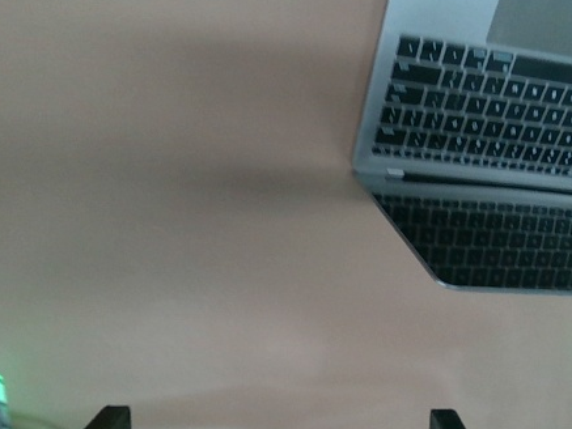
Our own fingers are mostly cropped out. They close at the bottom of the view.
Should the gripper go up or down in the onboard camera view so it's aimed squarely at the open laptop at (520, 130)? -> Up
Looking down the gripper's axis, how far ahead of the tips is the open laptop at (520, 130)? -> ~29.4 cm
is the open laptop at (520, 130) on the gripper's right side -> Yep
